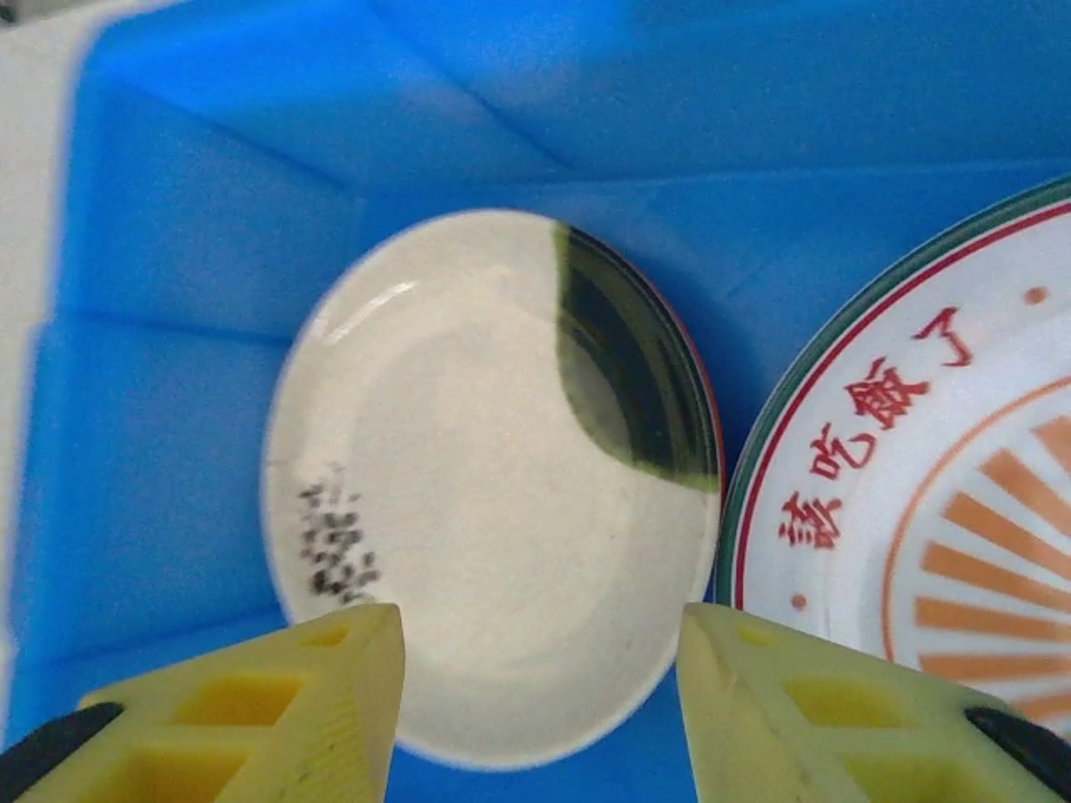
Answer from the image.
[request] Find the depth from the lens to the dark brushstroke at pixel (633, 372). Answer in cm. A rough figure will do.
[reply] About 16 centimetres from the camera.
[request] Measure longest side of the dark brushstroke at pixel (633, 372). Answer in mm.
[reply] close to 60 millimetres
